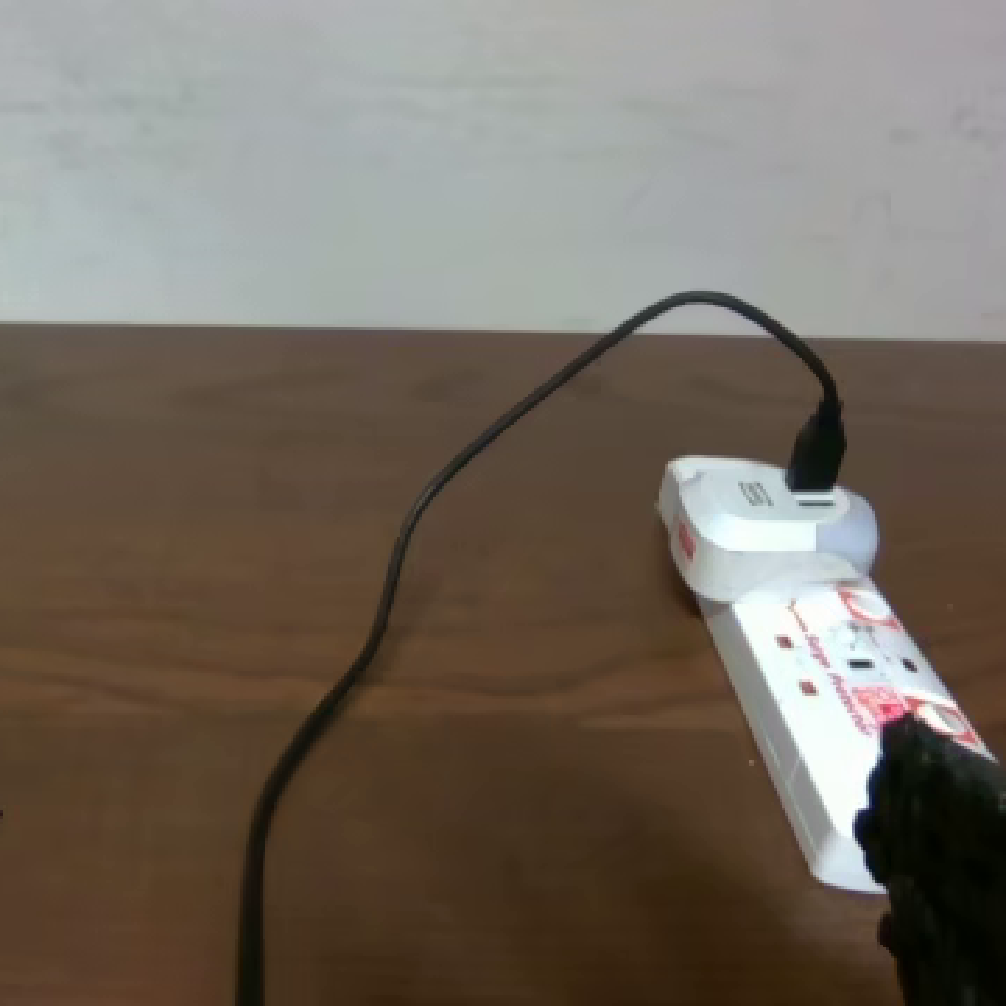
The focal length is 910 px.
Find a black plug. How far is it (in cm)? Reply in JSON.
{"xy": [820, 448], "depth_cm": 33.0}
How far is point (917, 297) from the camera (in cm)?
58.4
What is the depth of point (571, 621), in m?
0.362
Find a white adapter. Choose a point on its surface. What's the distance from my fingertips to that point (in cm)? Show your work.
Where the fingertips would meet: at (389, 832), depth ≈ 9.5 cm
White adapter: at (775, 549), depth ≈ 32.3 cm
Forward = object depth − fingertip depth = 32.3 − 9.5 = 22.8 cm
Right of the fingertips ≈ 13.8 cm
Down from the fingertips ≈ -1.7 cm
Straight-line distance = √(forward² + right² + down²) = √(22.8² + 13.8² + (-1.7)²) = 26.7 cm
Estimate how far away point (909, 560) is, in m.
0.396
